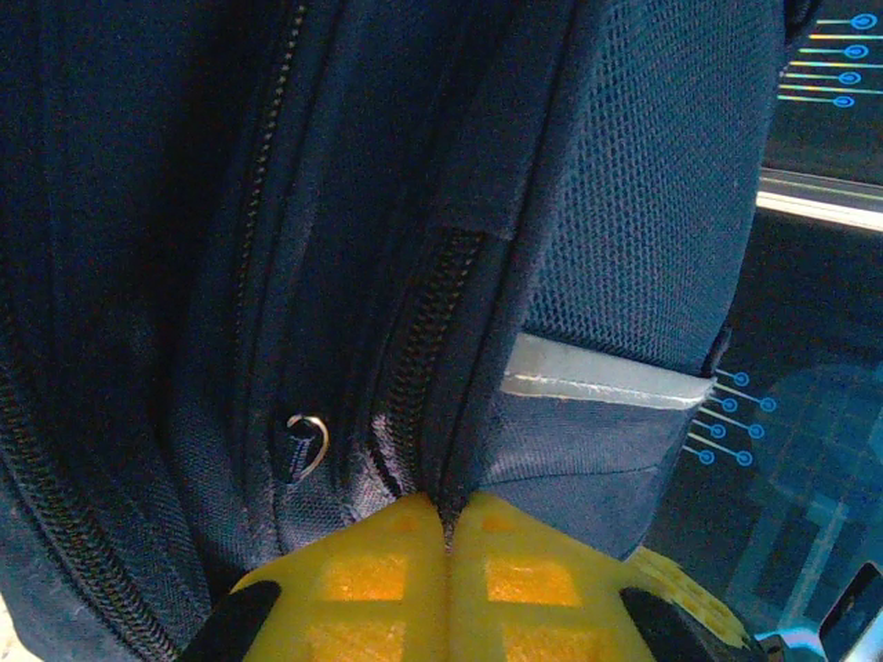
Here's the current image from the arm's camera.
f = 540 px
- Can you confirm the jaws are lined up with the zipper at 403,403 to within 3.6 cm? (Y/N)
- Y
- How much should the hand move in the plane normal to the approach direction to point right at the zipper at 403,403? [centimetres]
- Shift 0.8 cm to the left and 2.1 cm up.
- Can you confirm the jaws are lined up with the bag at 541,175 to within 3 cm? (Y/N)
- N
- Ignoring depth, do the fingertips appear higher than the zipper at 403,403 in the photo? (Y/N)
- N.
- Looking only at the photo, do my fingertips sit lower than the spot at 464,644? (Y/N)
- N.
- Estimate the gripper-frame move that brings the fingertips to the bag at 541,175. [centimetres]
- In the end effector's own frame, reaching the bag at 541,175 takes a move of 1.3 cm to the right, 5.8 cm up and 1.1 cm forward.
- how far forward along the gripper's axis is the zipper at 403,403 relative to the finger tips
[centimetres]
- Looks like 0.7 cm.
